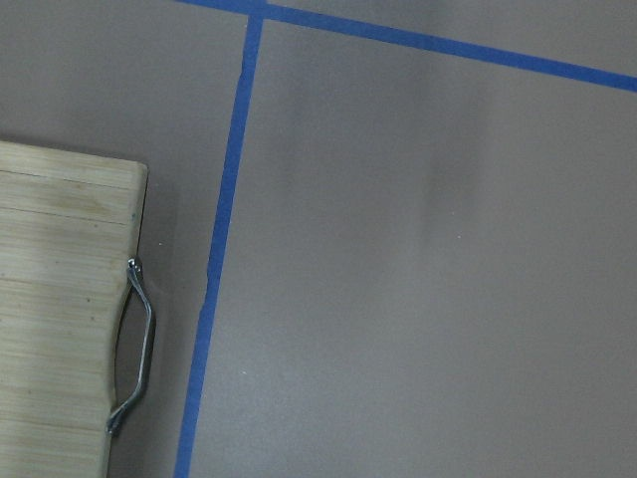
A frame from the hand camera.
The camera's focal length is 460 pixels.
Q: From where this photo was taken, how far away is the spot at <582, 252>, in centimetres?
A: The camera is 33.3 cm from the spot at <582, 252>.
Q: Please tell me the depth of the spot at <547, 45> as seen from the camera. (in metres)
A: 0.326 m.
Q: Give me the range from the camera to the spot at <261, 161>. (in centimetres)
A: It's about 31.6 cm away.
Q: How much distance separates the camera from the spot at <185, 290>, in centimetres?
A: It's roughly 31.5 cm from the lens.
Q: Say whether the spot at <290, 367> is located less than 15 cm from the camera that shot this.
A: no
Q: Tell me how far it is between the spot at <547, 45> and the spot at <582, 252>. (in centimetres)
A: Best guess: 15.0 cm.
